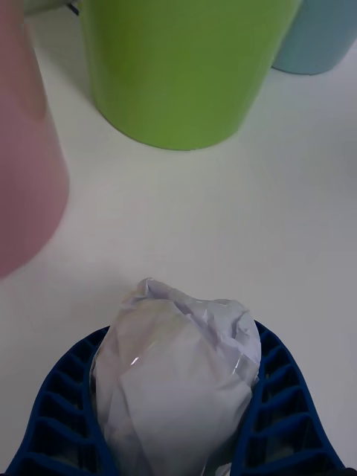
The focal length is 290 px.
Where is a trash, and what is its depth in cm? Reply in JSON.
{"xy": [167, 381], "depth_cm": 8.4}
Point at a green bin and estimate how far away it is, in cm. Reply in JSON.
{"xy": [181, 75], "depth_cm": 18.9}
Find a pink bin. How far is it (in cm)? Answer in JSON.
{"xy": [33, 179], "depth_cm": 15.5}
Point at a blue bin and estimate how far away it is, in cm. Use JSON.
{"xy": [317, 37], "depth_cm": 28.3}
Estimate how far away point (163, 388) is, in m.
0.083
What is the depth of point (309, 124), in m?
0.290
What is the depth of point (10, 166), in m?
0.133
